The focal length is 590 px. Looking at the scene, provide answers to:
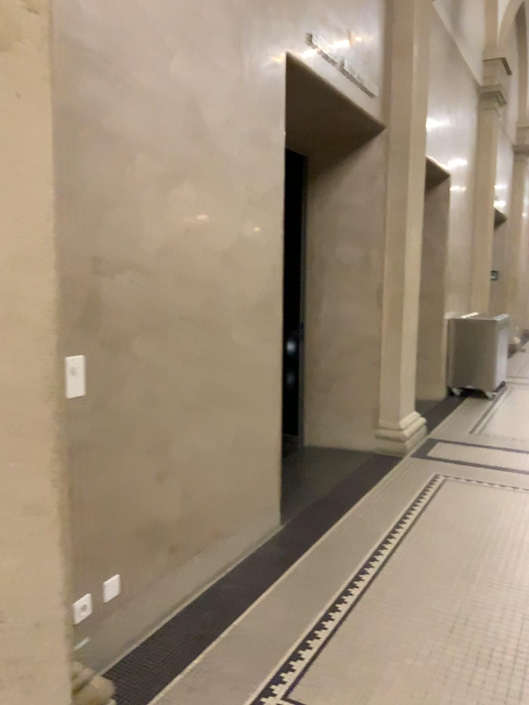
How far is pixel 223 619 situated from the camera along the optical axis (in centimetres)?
261

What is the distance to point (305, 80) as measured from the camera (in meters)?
3.62

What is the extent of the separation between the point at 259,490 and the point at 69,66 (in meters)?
2.34

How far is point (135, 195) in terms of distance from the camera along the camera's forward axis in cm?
229

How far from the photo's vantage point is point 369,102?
4469mm

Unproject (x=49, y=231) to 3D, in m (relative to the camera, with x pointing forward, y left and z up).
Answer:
(1.50, 0.55, 0.30)

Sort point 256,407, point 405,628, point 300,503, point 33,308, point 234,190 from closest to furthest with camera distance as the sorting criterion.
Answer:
point 33,308 → point 405,628 → point 234,190 → point 256,407 → point 300,503

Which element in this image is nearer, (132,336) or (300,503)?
(132,336)

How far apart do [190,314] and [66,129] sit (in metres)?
0.97

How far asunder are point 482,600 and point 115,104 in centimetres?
267

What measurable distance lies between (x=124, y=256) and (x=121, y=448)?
2.46 ft

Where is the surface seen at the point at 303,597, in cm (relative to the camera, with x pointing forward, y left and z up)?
(277, -18, -116)

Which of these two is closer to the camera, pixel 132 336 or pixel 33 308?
pixel 33 308

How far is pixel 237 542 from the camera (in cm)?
320

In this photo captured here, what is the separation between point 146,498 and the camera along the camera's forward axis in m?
2.48

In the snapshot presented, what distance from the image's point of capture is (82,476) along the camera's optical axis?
2.14 meters

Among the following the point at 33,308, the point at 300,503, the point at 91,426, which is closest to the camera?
the point at 33,308

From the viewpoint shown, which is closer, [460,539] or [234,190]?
[234,190]

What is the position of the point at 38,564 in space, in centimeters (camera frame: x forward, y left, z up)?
(153, 59, -55)

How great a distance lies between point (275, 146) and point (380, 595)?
2.38m

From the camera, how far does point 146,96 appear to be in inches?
90.7

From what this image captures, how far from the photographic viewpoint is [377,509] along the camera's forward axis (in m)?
3.84

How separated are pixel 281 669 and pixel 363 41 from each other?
4.09 meters
